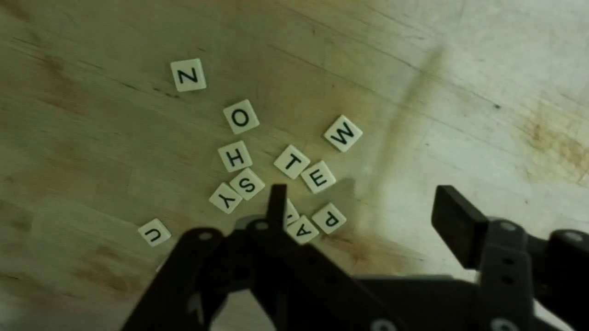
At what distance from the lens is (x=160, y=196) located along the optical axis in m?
0.25

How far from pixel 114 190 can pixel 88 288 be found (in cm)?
10.3

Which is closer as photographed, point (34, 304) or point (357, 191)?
point (357, 191)

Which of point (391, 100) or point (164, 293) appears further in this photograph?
point (391, 100)

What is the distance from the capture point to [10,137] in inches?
9.54

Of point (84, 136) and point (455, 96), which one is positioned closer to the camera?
point (455, 96)

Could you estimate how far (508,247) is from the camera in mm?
100

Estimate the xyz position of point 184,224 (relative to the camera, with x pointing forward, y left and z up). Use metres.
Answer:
(0.259, 0.087, -0.044)

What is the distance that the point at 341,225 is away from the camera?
251mm

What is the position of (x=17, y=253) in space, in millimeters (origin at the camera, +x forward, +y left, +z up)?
(280, 231, -72)

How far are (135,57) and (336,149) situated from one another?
144 millimetres

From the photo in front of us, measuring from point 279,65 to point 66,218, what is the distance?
20.5 centimetres

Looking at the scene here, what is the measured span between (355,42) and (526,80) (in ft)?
0.35

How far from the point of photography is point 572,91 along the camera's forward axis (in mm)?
206

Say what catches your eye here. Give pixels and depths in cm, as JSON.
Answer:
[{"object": "table", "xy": [115, 138], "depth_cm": 23.7}, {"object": "letter tiles", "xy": [291, 161], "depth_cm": 23.3}]

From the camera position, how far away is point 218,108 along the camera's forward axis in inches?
8.85

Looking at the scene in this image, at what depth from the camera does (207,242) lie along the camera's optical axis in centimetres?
10.8

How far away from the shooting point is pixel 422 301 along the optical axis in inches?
3.41
